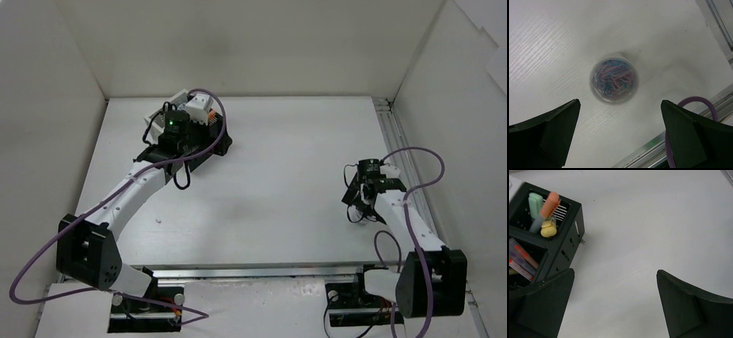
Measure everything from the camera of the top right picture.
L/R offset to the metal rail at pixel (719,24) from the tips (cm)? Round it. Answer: 16 cm right.
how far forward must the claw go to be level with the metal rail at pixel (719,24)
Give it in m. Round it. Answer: About 0.13 m.
